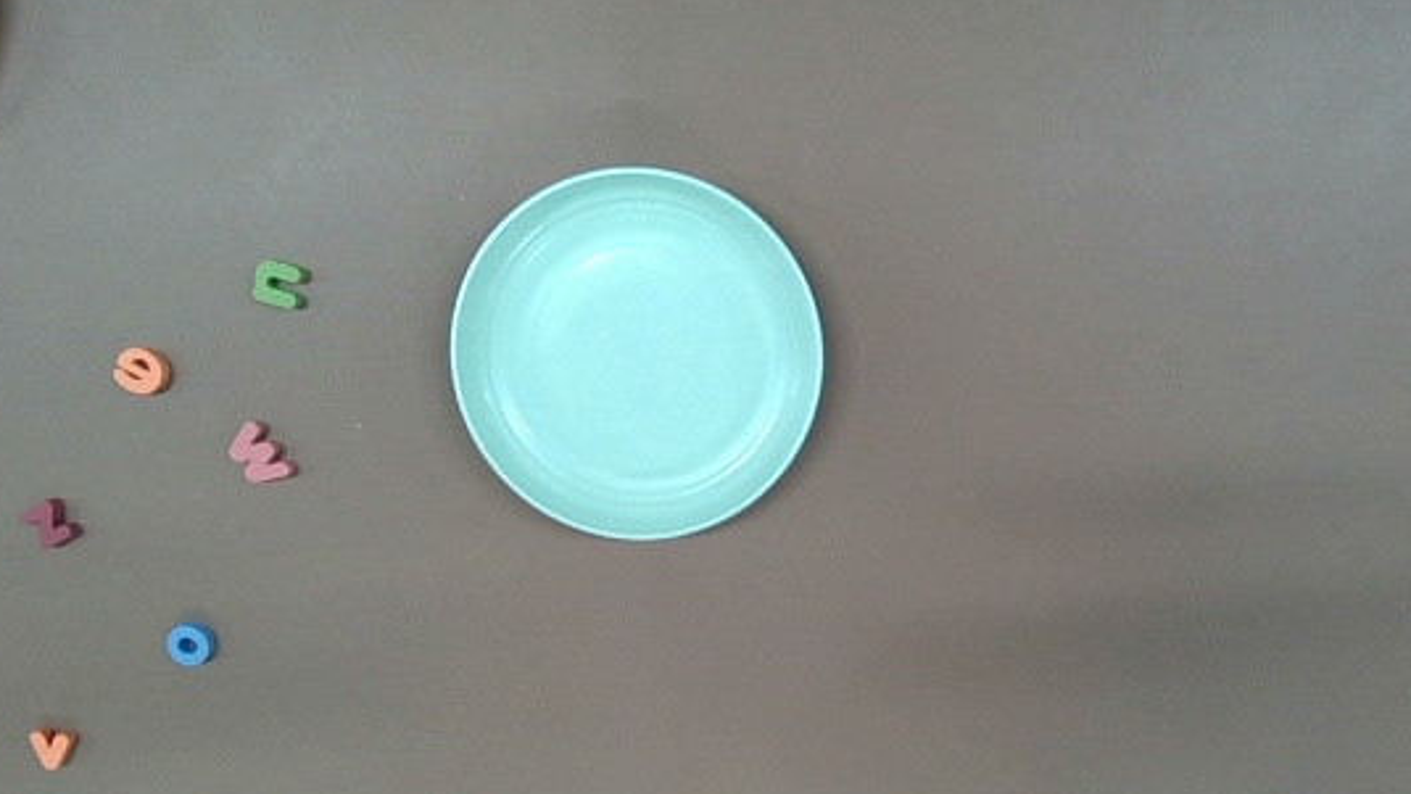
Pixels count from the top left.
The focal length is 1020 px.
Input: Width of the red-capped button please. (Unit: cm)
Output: not visible
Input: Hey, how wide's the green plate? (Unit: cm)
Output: 20.0
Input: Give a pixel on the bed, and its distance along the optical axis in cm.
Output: not found
